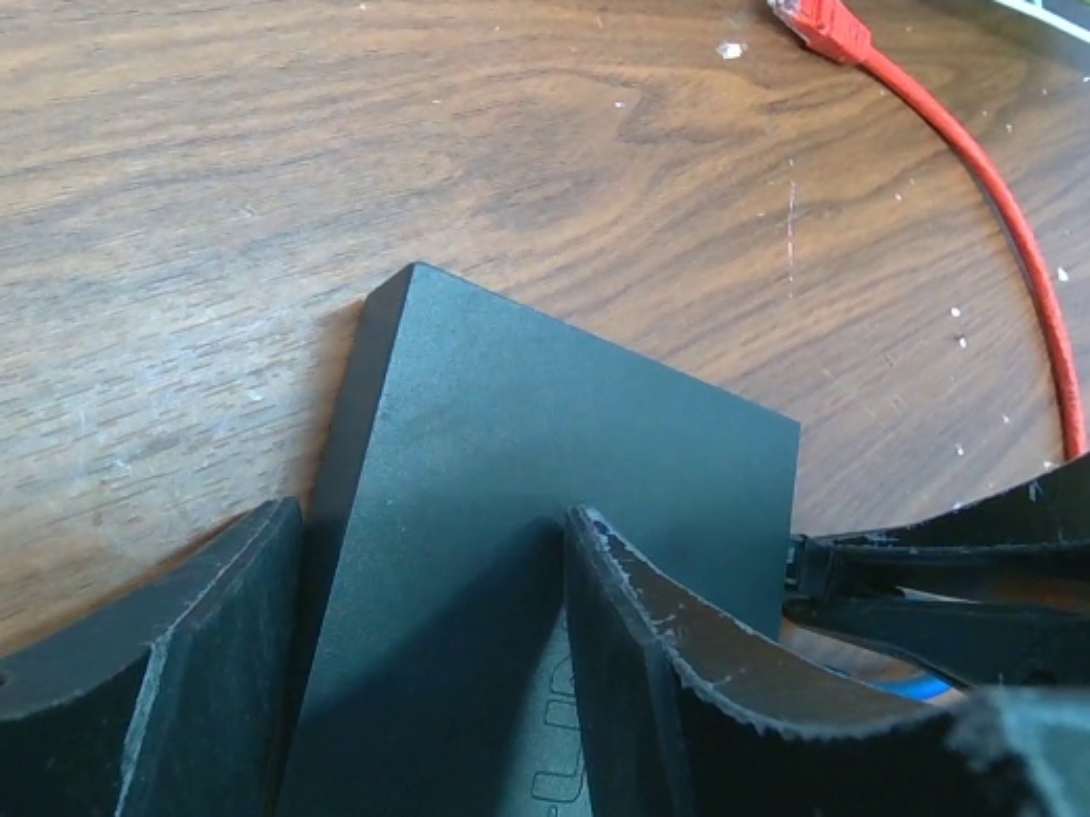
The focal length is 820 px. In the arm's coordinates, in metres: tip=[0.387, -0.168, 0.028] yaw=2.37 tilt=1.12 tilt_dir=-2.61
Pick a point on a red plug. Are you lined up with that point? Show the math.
Red plug: pixel (816, 15)
Spot straight below the gripper: (433, 524)
Gap right in the image ≈ 0.130 m
Gap up in the image ≈ 0.156 m
Image right, in the arm's axes = (cos(yaw), sin(yaw)) = (cos(2.37), sin(2.37)) = (-0.717, 0.697)
Image up, in the arm's axes = (-sin(yaw), cos(yaw)) = (-0.697, -0.717)
Move = gap right × image right + gap up × image up = 0.130 × (-0.717, 0.697) + 0.156 × (-0.697, -0.717) = (-0.202, -0.021) m
New position = tip + move = (0.387, -0.168) + (-0.202, -0.021) = (0.185, -0.189) m
Length of the move = √((-0.202)² + (-0.021)²) = 0.203 m
Lined up (within 0.02 m)? 0.203 ≥ 0.02, so no
